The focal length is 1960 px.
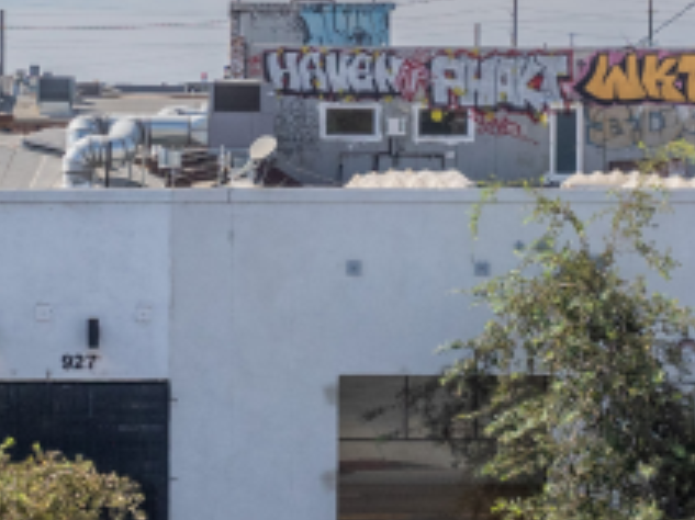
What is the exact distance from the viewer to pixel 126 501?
621 inches

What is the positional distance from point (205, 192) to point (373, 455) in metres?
3.00

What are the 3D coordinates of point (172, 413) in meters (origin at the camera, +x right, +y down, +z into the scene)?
(-1.68, 1.46, 18.63)

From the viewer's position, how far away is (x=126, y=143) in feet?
85.5

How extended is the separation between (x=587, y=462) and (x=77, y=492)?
3972 millimetres

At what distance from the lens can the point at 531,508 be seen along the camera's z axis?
15.8 meters

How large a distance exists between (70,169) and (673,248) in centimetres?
855

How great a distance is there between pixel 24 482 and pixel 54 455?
1.67 m

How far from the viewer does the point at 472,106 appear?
28.8 m

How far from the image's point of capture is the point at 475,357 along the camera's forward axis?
650 inches

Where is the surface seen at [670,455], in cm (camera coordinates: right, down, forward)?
(247, 152, 1539)

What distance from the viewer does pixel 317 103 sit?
93.9 feet

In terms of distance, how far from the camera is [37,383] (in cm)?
1856

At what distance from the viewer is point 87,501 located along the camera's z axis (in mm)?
15216

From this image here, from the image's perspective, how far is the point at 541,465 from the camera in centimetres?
1594

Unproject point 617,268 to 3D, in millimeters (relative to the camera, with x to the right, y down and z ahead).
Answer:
(2473, 88, 18538)
